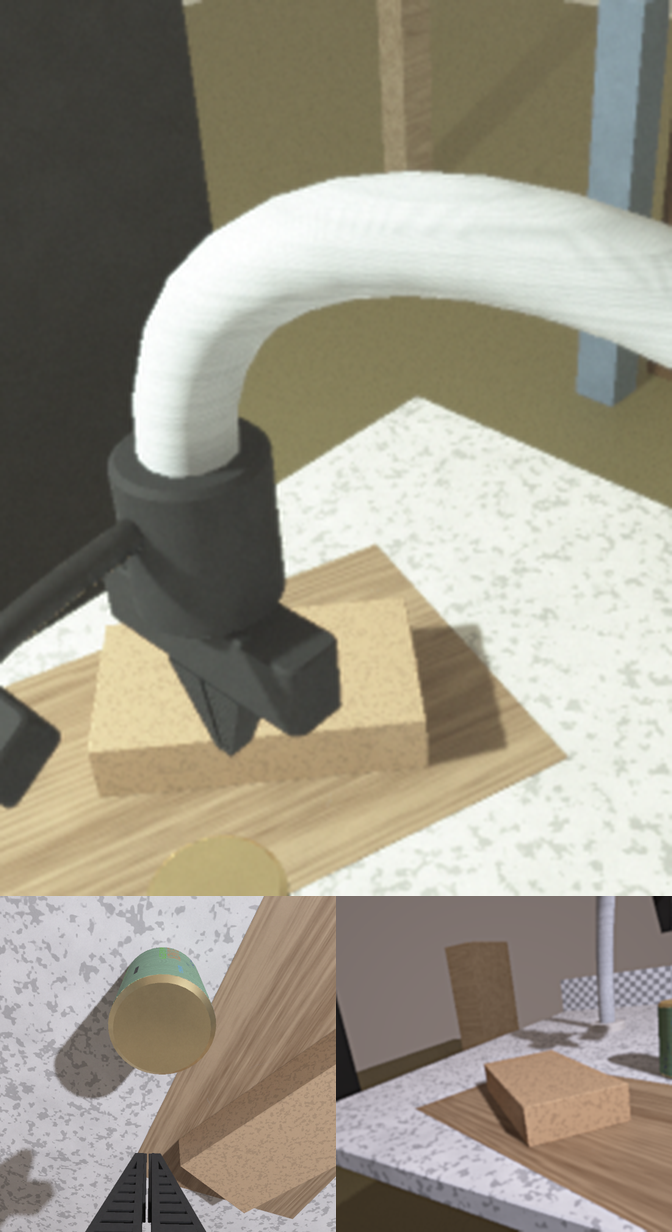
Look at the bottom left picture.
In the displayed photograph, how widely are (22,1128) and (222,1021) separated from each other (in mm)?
290

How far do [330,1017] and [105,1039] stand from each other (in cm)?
23.3

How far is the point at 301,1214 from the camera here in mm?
483

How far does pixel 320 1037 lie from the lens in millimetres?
333

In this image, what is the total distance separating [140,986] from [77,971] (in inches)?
5.12

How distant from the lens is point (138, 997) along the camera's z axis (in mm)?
194

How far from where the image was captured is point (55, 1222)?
494 millimetres

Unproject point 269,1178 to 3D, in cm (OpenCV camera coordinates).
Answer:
(12.1, 13.6, 37.4)

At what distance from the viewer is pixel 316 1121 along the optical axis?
0.331 meters

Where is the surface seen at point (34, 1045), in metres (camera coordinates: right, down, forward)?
(-0.149, -0.021, 0.332)

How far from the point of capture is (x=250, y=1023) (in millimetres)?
323

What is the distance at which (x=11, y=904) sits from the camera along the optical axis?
0.859 feet

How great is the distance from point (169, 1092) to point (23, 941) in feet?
0.724

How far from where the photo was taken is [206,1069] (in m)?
0.350

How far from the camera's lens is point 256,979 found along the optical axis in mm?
301

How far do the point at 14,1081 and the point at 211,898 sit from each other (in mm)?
289

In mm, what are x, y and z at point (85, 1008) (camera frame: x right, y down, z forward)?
(-86, -58, 312)
